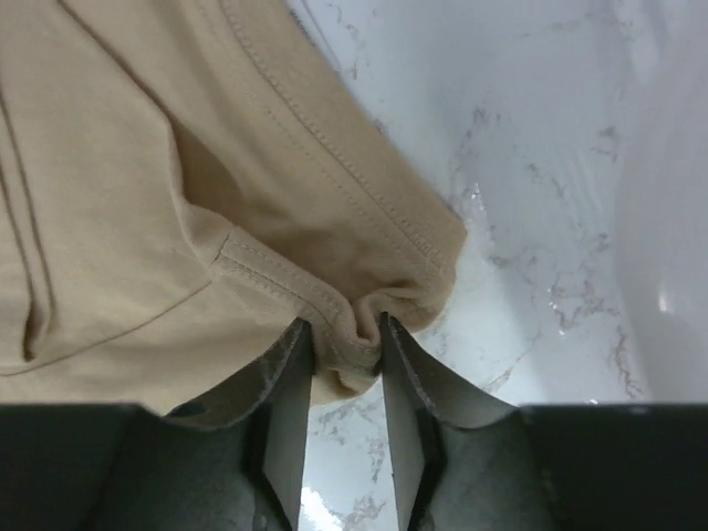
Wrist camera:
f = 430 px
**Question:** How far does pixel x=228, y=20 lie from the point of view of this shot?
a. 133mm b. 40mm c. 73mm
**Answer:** a. 133mm

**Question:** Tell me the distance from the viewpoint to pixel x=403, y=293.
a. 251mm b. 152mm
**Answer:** b. 152mm

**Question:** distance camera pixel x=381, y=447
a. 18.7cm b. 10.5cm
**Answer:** a. 18.7cm

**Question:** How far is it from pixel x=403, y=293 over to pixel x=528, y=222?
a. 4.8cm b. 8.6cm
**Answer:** a. 4.8cm

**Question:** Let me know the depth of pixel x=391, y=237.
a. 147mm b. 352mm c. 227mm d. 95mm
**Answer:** a. 147mm

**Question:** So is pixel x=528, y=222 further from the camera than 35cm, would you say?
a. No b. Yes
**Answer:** a. No

